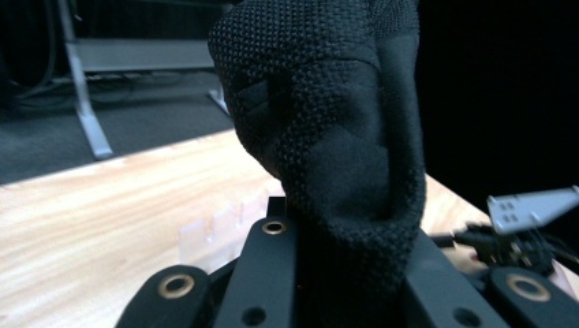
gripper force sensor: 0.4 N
Prompt: The point at (344, 38) closer than 4.4 centimetres to the lens? (yes/no)
Response: No

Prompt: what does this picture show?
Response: it's a close-up from a gripper's camera of dark, textured cloth held above a light wooden surface.

Prompt: Distance of the woven fabric @ (328, 130) from the lens? Tell me briefly.
Response: Roughly 7.1 centimetres from the viewpoint.

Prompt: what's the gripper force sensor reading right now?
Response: it's reading 0.4 N.

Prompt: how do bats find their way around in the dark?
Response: most bats use echolocation, making high-pitched calls and listening for the echoes.

Prompt: depth of the point at (415, 186)
Tell me briefly.
Response: It's 6.9 centimetres away.

Prompt: Find the distance between the point at (317, 175) and the woven fabric @ (328, 130). Tell me briefly.
Response: Roughly 1.1 centimetres in a straight line.

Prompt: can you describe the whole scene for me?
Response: a gripper is holding up a piece of dark, textured fabric over a light wood-grain surface. there's something clear and plastic-looking on the surface behind it, and some blurry dark and grey equipment off to the right. in the background there's a dark grey floor with a metal frame standing on it.

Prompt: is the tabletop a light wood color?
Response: yes, it is

